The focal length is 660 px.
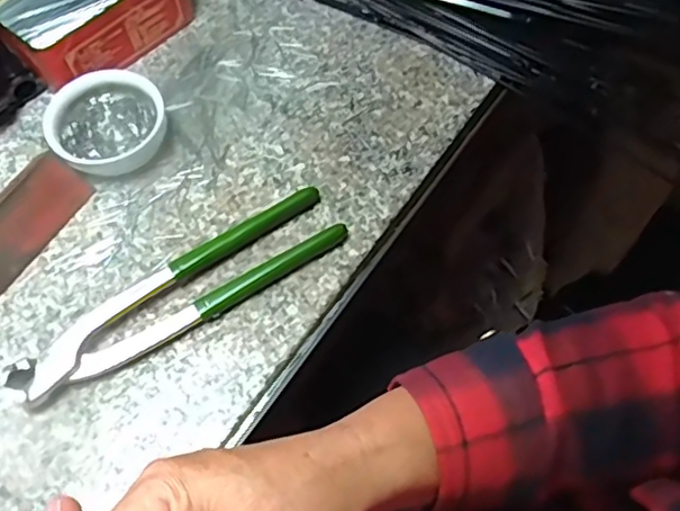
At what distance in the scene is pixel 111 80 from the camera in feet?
1.408

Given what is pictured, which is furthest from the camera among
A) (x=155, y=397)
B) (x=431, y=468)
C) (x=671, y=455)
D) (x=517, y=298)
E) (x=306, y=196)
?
(x=517, y=298)

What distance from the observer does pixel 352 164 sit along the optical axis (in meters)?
0.427

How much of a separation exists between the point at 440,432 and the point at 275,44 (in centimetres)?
31.5

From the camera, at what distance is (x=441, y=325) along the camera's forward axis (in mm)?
981

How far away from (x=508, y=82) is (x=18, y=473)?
15.12 inches

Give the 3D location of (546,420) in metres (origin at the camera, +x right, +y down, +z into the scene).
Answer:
(0.093, 0.074, 0.293)

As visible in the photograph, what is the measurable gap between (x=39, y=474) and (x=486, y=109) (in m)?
0.350

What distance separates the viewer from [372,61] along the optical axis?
46.7 cm

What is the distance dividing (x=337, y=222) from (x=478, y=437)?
171 mm

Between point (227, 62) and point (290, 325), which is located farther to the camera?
point (227, 62)

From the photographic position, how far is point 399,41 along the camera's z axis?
476 mm

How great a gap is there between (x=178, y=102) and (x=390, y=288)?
60.8 centimetres

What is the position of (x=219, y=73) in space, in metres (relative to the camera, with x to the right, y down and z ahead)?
(-0.084, -0.127, 0.464)

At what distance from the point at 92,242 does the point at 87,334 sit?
6.6 cm

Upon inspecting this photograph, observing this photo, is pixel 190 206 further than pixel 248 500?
Yes

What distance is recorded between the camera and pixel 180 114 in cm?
44.7

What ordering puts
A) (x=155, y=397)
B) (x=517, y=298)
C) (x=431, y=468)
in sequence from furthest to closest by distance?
(x=517, y=298) > (x=155, y=397) > (x=431, y=468)

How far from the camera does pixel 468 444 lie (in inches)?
11.03

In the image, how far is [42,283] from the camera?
15.38 inches

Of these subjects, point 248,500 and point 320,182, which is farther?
point 320,182

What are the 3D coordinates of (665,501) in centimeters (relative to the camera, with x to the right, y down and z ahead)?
(15.2, 11.5, 30.3)

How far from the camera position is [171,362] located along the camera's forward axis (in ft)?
1.202
